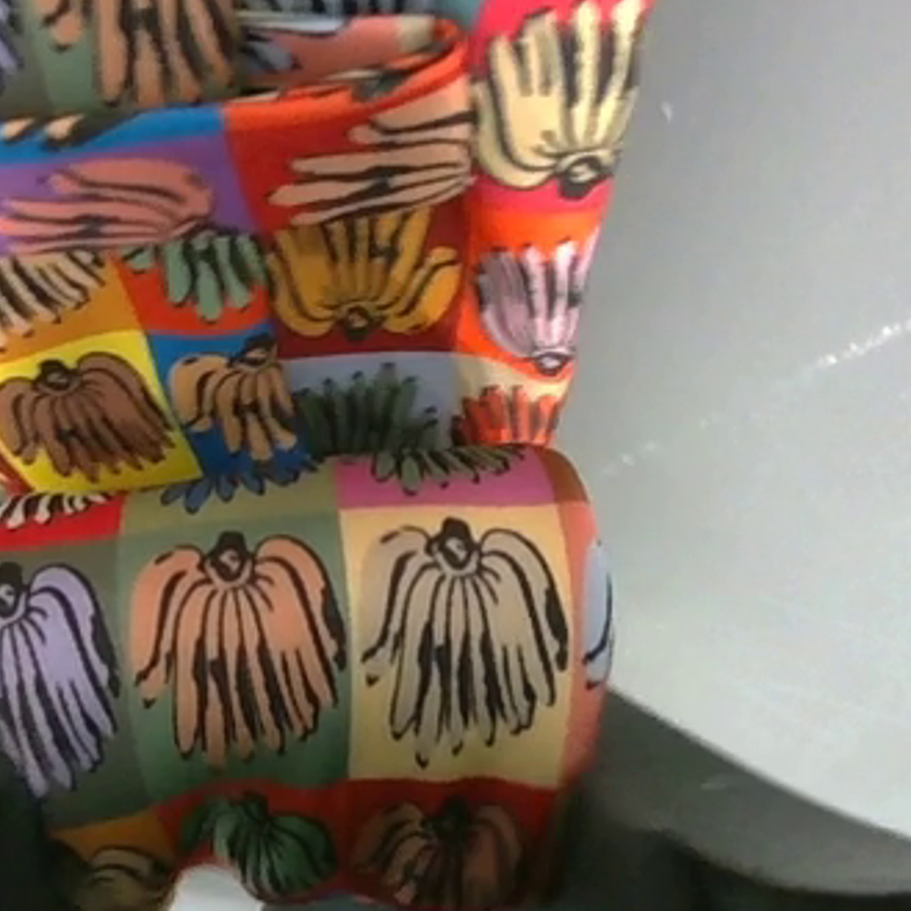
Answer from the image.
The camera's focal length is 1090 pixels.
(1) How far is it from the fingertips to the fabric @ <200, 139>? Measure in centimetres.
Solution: Estimated at 9.1 cm.
